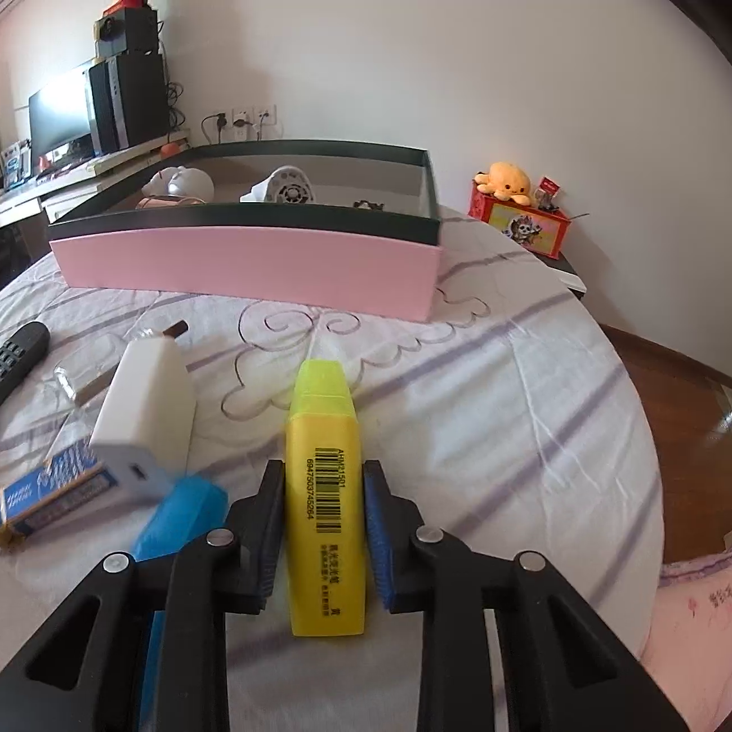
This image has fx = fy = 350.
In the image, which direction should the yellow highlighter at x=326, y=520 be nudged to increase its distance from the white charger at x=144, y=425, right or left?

Right.

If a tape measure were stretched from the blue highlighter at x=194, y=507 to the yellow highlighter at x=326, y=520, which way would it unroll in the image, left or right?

Right.

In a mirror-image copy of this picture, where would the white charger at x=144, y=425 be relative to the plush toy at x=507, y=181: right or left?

Right.

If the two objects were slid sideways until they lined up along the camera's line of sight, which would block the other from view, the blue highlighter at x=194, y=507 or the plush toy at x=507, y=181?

The blue highlighter.

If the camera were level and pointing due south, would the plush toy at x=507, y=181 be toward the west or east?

West.

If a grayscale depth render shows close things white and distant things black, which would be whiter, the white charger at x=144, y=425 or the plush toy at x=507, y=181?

The white charger.

